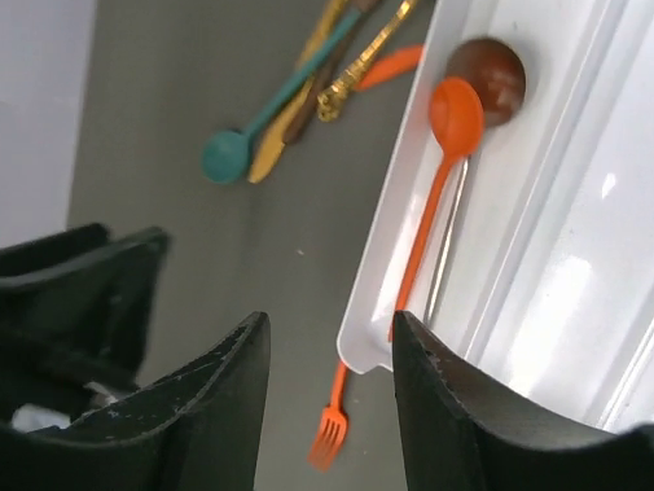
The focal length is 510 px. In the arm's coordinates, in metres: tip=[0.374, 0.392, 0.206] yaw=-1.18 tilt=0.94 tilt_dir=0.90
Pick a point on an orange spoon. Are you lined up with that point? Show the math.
Orange spoon: at (453, 118)
Spot straight below the gripper: (501, 264)
Error right in the picture ≈ -0.020 m
Error up in the picture ≈ 0.082 m
Picture right, in the arm's axes = (cos(yaw), sin(yaw)) = (cos(-1.18), sin(-1.18)) = (0.381, -0.925)
Picture up, in the arm's axes = (-sin(yaw), cos(yaw)) = (0.925, 0.381)
Move = error right · picture right + error up · picture up = -0.020 · (0.381, -0.925) + 0.082 · (0.925, 0.381) = (0.068, 0.050) m
New position = tip + move = (0.374, 0.392) + (0.068, 0.050) = (0.442, 0.442) m
Distance to move = √(0.068² + 0.050²) = 0.084 m
Lined up (within 0.02 m)? 0.084 ≥ 0.02, so no
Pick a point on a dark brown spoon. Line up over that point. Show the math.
Dark brown spoon: at (495, 73)
Spot straight below the gripper: (501, 264)
Error right in the picture ≈ 0.003 m
Error up in the picture ≈ 0.104 m
Picture right, in the arm's axes = (cos(yaw), sin(yaw)) = (cos(-1.18), sin(-1.18)) = (0.381, -0.925)
Picture up, in the arm's axes = (-sin(yaw), cos(yaw)) = (0.925, 0.381)
Move = error right · picture right + error up · picture up = 0.003 · (0.381, -0.925) + 0.104 · (0.925, 0.381) = (0.097, 0.037) m
New position = tip + move = (0.374, 0.392) + (0.097, 0.037) = (0.471, 0.429) m
Distance to move = √(0.097² + 0.037²) = 0.104 m
Already lined up (within 0.02 m)? 0.104 ≥ 0.02, so no
